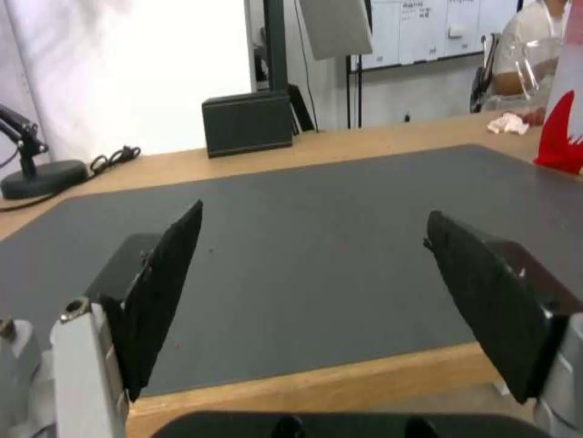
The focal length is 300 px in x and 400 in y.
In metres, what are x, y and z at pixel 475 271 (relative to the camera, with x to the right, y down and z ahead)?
(0.063, 0.013, 0.100)

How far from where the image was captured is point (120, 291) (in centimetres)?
8.3

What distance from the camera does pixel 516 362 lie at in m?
0.08

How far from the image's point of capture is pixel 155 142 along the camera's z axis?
2.685 ft

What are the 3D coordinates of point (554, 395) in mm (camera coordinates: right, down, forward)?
(67, 33, 75)

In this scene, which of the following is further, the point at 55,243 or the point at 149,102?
the point at 149,102

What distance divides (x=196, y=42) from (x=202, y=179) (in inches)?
13.62

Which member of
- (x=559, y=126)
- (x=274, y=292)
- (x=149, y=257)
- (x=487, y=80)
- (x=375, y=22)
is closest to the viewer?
(x=149, y=257)

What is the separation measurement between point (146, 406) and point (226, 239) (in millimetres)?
188

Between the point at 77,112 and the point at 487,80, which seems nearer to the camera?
the point at 77,112

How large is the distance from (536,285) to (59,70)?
0.99 m

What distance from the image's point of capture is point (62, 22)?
0.72 m

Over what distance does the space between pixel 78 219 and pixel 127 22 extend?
0.47 meters

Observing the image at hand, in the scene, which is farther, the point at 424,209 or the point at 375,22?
the point at 375,22

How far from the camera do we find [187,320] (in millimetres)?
254

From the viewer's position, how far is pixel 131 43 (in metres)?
0.75

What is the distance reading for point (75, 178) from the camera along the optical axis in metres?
0.62

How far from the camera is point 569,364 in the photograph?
0.07 m

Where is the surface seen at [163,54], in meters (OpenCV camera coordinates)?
(-0.334, -0.323, 0.764)

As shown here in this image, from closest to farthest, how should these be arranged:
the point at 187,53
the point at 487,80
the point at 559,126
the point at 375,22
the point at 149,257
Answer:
the point at 149,257, the point at 559,126, the point at 187,53, the point at 487,80, the point at 375,22

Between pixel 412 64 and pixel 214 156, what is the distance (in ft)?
8.87

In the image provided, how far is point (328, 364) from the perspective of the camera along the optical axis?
0.675ft

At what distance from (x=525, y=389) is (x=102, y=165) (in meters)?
0.80
